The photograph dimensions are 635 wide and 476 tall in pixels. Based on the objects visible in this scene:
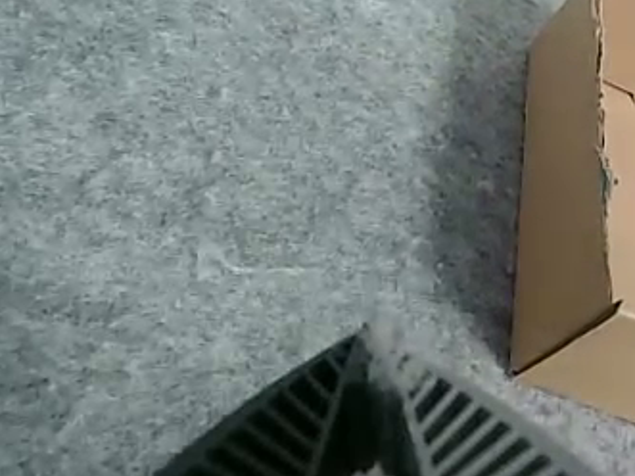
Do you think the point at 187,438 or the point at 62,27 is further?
the point at 62,27

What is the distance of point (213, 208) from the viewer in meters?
0.239

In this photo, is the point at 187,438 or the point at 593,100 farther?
the point at 593,100

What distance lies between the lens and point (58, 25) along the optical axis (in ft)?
0.821

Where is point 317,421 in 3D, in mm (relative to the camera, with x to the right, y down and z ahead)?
(0, 24, 115)

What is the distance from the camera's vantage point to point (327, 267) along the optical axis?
0.243 m

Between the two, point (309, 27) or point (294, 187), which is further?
point (309, 27)

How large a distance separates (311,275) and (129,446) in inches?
2.64

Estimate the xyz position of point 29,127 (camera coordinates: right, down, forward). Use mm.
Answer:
(-72, -28, 230)

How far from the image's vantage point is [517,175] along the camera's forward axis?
0.294 meters

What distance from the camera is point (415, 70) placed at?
30.0cm

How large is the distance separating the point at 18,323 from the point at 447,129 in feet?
0.497

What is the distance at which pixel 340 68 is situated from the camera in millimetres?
286

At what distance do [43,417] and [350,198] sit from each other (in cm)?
10.5

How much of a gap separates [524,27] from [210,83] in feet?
0.470

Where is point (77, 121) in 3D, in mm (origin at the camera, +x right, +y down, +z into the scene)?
(-62, -30, 237)

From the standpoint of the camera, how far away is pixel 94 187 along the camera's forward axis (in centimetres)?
22.8

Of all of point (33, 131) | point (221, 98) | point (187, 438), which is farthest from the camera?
point (221, 98)

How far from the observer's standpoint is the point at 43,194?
222 mm

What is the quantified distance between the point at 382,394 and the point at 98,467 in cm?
9.6

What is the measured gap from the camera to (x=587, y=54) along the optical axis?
276 mm

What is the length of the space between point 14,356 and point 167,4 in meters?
0.121

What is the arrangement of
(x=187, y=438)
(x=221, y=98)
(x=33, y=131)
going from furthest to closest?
(x=221, y=98), (x=33, y=131), (x=187, y=438)
